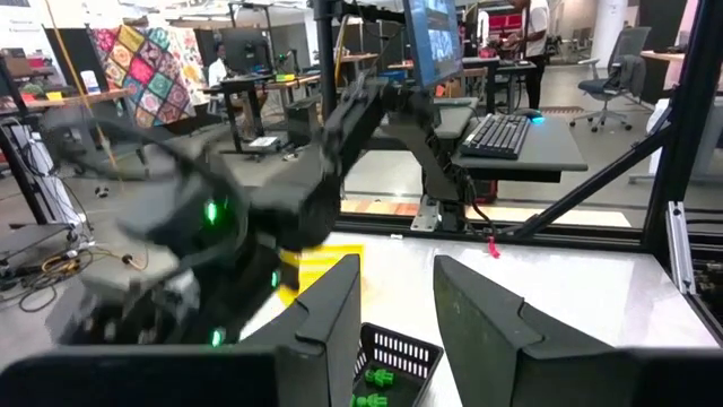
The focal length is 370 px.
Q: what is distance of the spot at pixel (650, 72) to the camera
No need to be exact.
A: It's roughly 3.93 meters from the lens.
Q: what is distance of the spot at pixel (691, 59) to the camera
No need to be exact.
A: It's roughly 0.52 meters from the lens.
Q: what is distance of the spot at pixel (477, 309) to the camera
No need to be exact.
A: It's roughly 0.07 meters from the lens.
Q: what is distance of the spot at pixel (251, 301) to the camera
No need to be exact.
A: It's roughly 0.29 meters from the lens.
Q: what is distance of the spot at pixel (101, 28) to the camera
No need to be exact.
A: It's roughly 4.69 meters from the lens.
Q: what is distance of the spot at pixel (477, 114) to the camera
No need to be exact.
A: It's roughly 1.36 meters from the lens.
